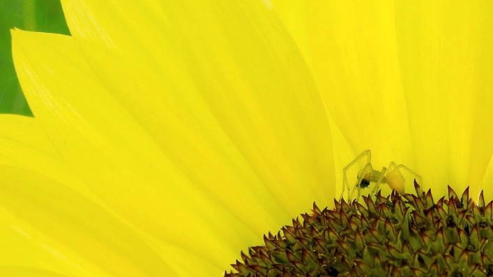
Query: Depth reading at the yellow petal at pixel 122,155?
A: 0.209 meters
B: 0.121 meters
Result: A
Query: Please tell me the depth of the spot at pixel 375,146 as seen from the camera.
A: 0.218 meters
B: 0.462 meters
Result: A
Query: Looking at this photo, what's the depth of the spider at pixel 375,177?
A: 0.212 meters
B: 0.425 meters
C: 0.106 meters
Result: A
